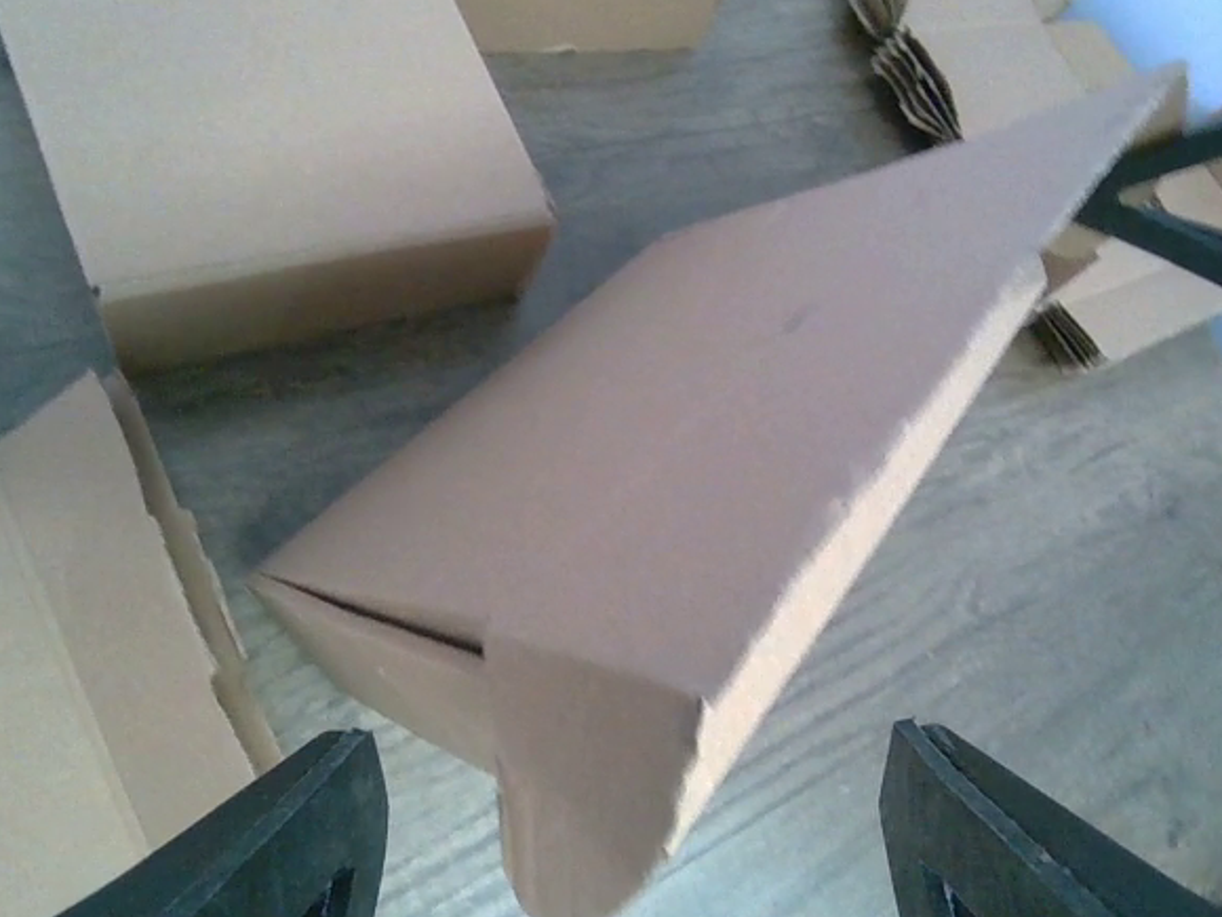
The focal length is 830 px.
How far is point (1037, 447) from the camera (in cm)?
52.6
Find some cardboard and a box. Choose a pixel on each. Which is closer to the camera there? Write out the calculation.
Cardboard: at (287, 161), depth ≈ 32.2 cm
Box: at (104, 719), depth ≈ 28.1 cm
Compare the depths: 28.1 < 32.2
Closer: box
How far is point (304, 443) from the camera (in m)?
0.35
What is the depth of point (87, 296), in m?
0.33
